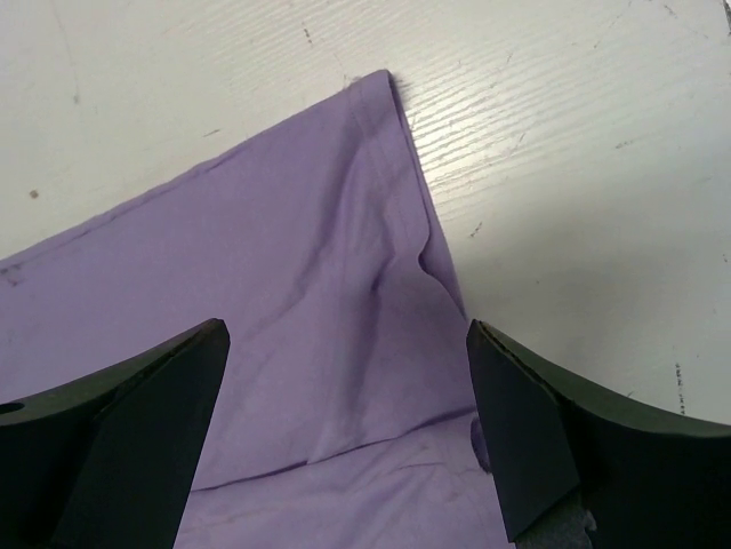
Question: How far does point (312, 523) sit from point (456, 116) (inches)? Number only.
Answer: 10.2

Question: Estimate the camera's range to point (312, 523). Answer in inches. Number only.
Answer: 11.3

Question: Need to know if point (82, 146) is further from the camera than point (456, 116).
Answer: yes

